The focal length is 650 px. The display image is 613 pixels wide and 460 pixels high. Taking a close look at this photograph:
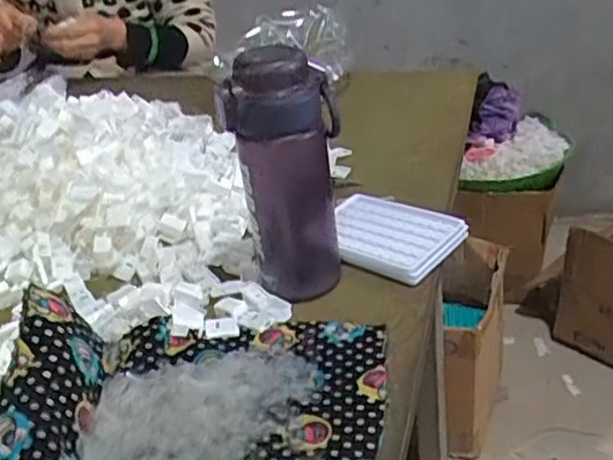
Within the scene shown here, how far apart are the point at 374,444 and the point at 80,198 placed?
38.3 cm

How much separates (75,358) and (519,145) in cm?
126.0

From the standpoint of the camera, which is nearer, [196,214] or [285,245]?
[285,245]

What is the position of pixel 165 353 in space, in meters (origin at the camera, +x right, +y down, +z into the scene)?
(-0.111, 0.097, 0.513)

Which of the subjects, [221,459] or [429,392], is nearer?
[221,459]

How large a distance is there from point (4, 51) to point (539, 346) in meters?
1.224

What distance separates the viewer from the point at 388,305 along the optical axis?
21.57 inches

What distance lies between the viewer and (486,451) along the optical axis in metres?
1.181

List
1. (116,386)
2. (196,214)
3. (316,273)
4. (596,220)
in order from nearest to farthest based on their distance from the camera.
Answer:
(116,386)
(316,273)
(196,214)
(596,220)

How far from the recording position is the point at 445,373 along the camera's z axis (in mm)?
1121

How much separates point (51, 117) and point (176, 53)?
0.634m

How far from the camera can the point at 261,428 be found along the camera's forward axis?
438 millimetres

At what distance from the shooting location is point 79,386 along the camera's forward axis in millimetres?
454

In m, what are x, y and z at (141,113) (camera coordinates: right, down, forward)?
(-0.243, -0.171, 0.962)

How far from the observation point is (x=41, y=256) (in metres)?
0.634

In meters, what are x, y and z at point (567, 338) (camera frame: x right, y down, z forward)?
(0.588, 0.244, 1.469)

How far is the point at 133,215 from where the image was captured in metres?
0.651

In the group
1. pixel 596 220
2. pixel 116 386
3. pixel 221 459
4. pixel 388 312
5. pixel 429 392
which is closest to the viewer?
pixel 221 459

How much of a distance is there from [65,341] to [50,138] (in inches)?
13.84

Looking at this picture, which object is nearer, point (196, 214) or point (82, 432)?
point (82, 432)

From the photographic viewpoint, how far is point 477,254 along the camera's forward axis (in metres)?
1.303

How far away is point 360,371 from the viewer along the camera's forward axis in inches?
18.53

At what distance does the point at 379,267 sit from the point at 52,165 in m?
0.369
